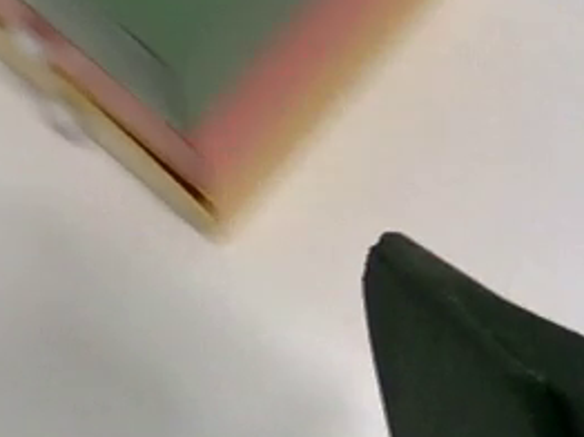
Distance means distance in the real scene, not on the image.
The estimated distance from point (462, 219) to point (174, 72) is 22.8 centimetres.
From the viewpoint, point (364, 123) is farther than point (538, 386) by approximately 36.6 centimetres.
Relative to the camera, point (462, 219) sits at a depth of 44.3 centimetres.
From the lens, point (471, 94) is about 45.9 centimetres away.
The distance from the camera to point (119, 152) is 42.6 centimetres.
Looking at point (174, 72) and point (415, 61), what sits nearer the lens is point (174, 72).
